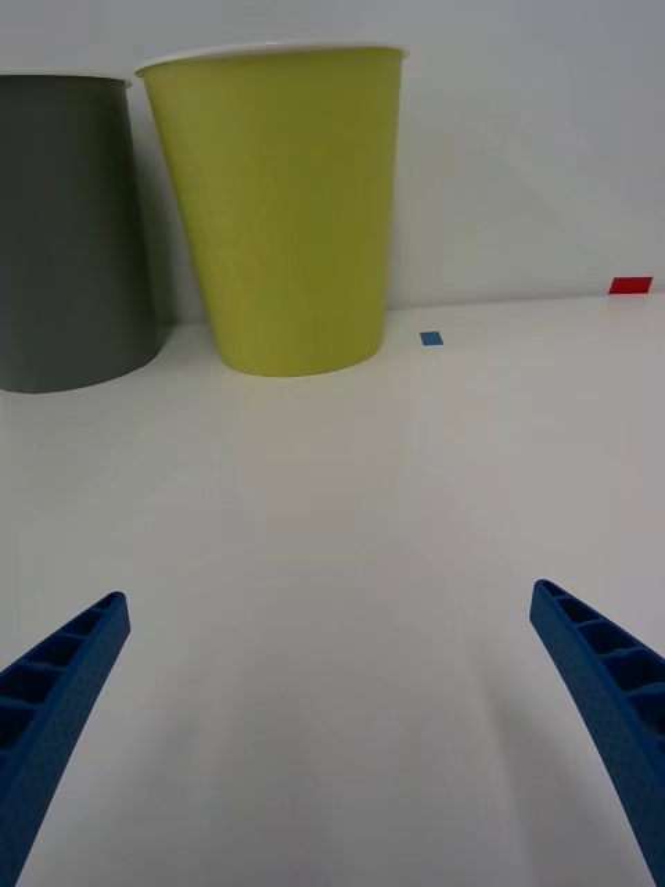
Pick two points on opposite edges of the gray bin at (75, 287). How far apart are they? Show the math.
Actual size ≈ 23.5 cm
Edges: (78, 76), (78, 387)
Size in pixels = 387 − 76 = 311 px
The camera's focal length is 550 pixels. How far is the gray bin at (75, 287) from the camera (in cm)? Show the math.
Distance from the camera = focal length × actual size / size in pixels = 550 × 23.5 / 311 = 41.6 cm
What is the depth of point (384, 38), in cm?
48.1
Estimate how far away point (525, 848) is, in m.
0.15
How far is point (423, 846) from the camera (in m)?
0.15
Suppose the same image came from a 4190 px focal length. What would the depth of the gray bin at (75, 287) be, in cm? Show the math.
Distance from the camera = focal length × actual size / size in pixels = 4190 × 23.5 / 311 = 316.6 cm
